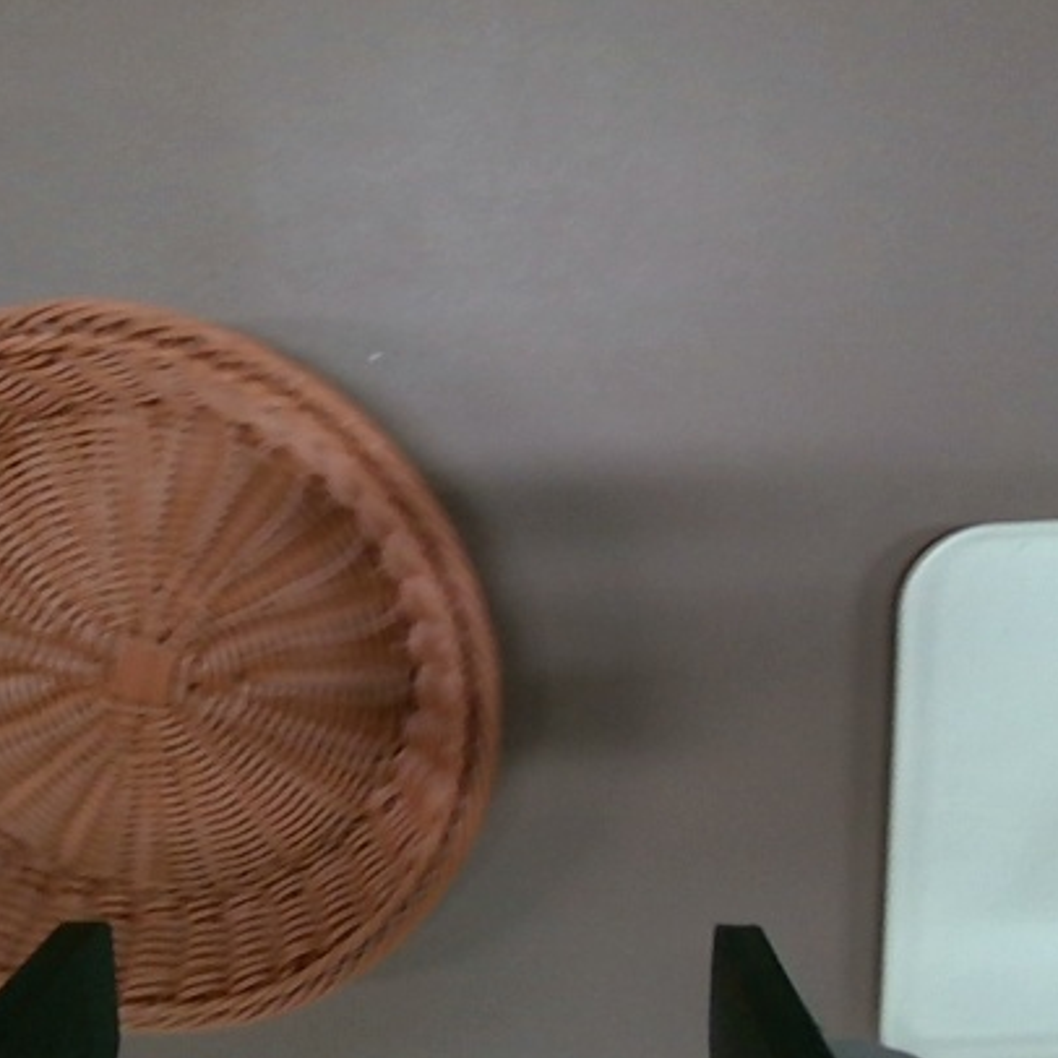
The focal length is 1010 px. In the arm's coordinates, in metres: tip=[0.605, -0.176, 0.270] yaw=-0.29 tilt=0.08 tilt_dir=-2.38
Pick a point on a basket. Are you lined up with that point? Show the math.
Basket: pixel (115, 639)
Spot straight below the gripper: (482, 623)
Error right in the picture ≈ -0.156 m
Error up in the picture ≈ -0.019 m
Picture right, in the arm's axes = (cos(yaw), sin(yaw)) = (cos(-0.29), sin(-0.29)) = (0.958, -0.286)
Picture up, in the arm's axes = (-sin(yaw), cos(yaw)) = (0.286, 0.958)
Move = error right · picture right + error up · picture up = -0.156 · (0.958, -0.286) + (-0.019) · (0.286, 0.958) = (-0.155, 0.026) m
Target = tip + move = (0.605, -0.176) + (-0.155, 0.026) = (0.450, -0.150) m
Distance to move = √((-0.155)² + 0.026²) = 0.157 m
Lined up (within 0.02 m)? 0.157 ≥ 0.02, so no
